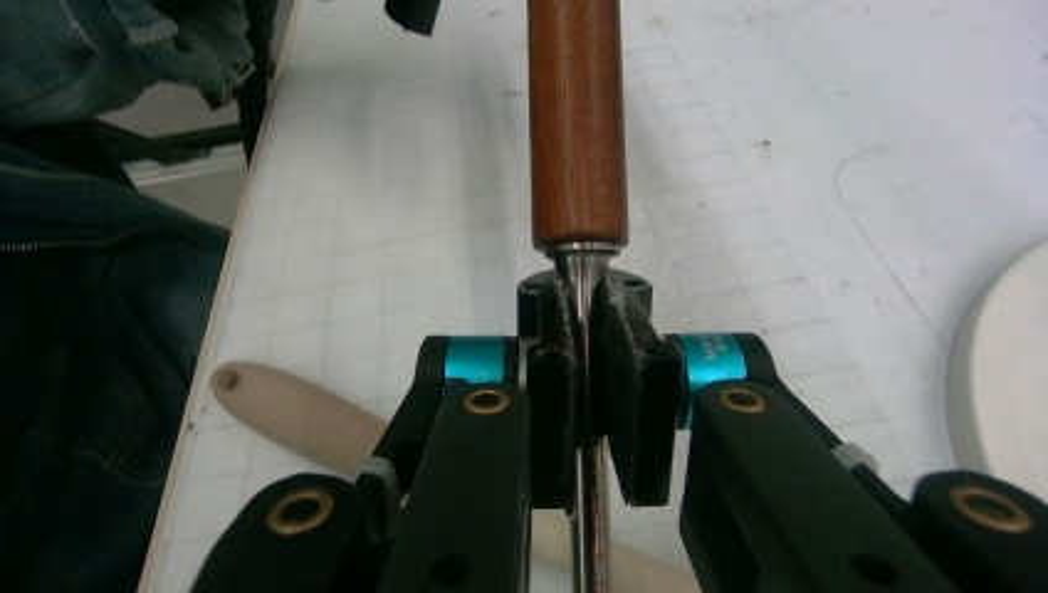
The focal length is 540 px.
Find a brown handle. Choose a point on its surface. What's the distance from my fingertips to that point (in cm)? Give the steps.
Where the fingertips would meet: pixel (567, 326), depth ≈ 11.2 cm
Brown handle: pixel (572, 25), depth ≈ 9.8 cm
Forward = object depth - fingertip depth = 9.8 - 11.2 = -1.4 cm
Right of the fingertips ≈ 0.0 cm
Down from the fingertips ≈ -5.6 cm
Total distance = √(forward² + right² + down²) = √((-1.4)² + 0.0² + (-5.6)²) = 5.8 cm
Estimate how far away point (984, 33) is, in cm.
28.5
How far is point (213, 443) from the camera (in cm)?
19.6
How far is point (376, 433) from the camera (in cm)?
17.4
